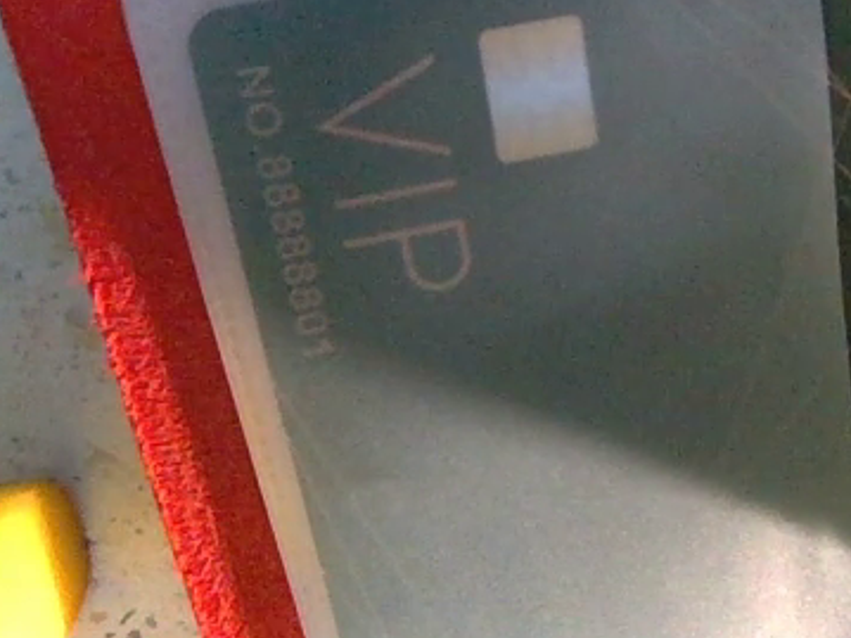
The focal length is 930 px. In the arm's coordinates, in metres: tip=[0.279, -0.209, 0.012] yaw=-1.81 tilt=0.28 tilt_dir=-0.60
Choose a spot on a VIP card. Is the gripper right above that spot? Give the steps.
VIP card: pixel (562, 345)
Going straight down, the gripper lands at: (526, 537)
Offset right in the image ≈ 0.003 m
Offset up in the image ≈ 0.023 m
Image right, in the arm's axes = (cos(yaw), sin(yaw)) = (cos(-1.81), sin(-1.81)) = (-0.237, -0.972)
Image up, in the arm's axes = (-sin(yaw), cos(yaw)) = (0.972, -0.237)
Move = offset right × image right + offset up × image up = 0.003 × (-0.237, -0.972) + 0.023 × (0.972, -0.237) = (0.022, -0.008) m
New position = tip + move = (0.279, -0.209) + (0.022, -0.008) = (0.301, -0.217) m
Length of the move = √(0.022² + (-0.008)²) = 0.023 m
Lined up (within 0.02 m)? 0.023 ≥ 0.02, so no
